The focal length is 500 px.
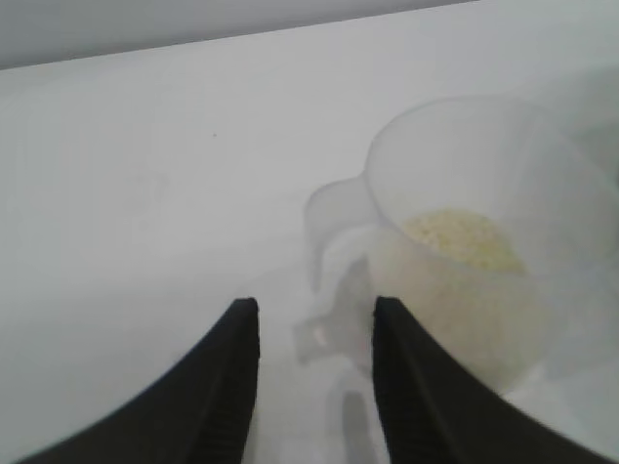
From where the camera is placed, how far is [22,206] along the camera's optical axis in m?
0.24

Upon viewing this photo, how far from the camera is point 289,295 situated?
204 millimetres

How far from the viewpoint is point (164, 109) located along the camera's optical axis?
0.30 meters

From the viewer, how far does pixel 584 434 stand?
0.534ft

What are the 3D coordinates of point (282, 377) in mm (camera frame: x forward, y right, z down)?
(180, -9, 51)

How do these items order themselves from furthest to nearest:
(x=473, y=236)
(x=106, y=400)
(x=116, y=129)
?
(x=116, y=129) > (x=473, y=236) > (x=106, y=400)

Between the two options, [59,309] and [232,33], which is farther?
[232,33]

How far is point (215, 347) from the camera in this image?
9.5cm

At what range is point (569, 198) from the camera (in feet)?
0.77

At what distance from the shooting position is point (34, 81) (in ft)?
1.06

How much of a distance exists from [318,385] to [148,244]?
0.10m

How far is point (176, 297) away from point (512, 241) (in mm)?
144

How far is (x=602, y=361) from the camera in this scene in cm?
17.9

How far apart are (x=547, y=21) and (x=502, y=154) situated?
0.538 ft

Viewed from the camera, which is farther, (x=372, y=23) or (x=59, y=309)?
(x=372, y=23)

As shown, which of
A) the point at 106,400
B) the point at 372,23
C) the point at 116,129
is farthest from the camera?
the point at 372,23

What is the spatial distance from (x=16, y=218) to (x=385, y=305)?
200mm

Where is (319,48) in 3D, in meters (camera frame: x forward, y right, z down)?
(0.342, 0.007, -0.125)

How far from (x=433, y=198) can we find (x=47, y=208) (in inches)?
7.23

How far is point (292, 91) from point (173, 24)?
11.4 centimetres

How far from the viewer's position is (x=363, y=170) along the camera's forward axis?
254 millimetres

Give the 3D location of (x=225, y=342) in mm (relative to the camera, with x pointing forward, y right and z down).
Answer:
(97, -16, 21)

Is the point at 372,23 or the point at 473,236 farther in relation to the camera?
the point at 372,23
